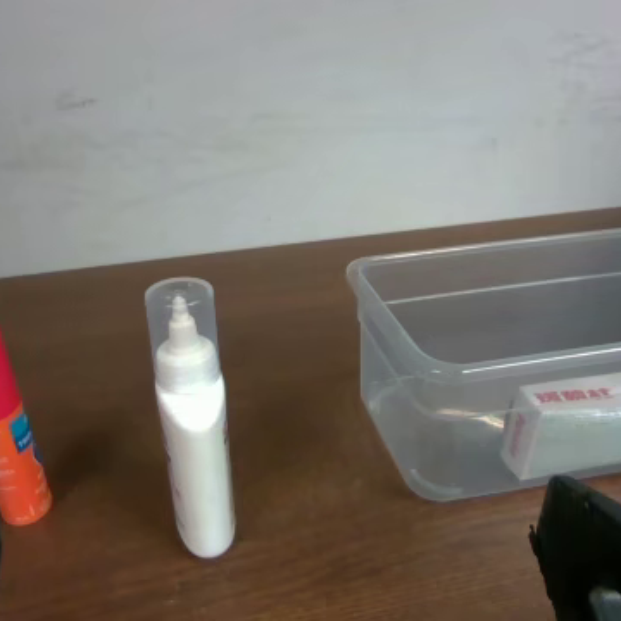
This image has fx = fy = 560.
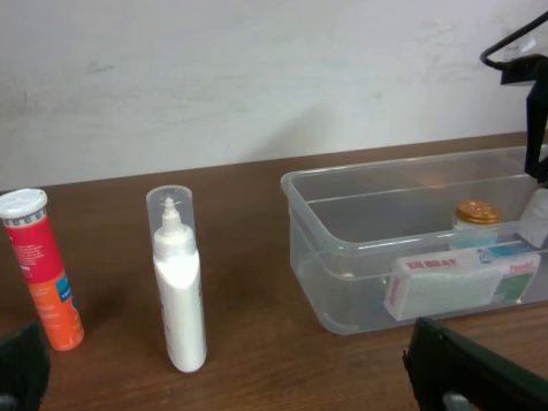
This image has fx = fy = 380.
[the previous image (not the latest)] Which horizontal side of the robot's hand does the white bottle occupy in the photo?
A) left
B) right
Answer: A
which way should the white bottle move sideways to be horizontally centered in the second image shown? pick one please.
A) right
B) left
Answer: A
